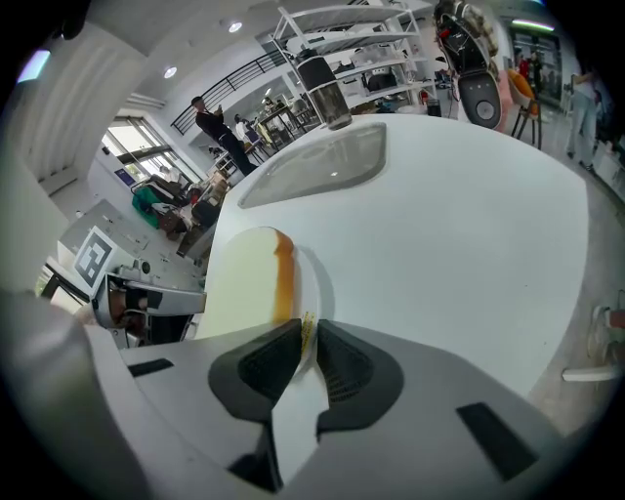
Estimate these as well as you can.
Input: Is the distance from the camera to the spot at <210, 195> smaller than the distance from the camera to the spot at <221, 183>? Return a boolean.
Output: true
Input: What's the depth of the spot at <414, 154> in this frame (inches)? Digits only.
Output: 6.6
Input: please estimate depth for the spot at <407, 327>
Answer in inches. Digits only.
Output: 3.2
Input: need distance the spot at <407, 327> to the spot at <414, 154>
Answer in inches. Digits only.
Output: 8.9
Input: I'd like to know which is nearer the camera: the spot at <288, 169> or the spot at <405, 129>.
Output: spot at <405, 129>
Input: In this image, is the spot at <426, 156> over 3 inches away from the camera? Return a boolean.
Output: true
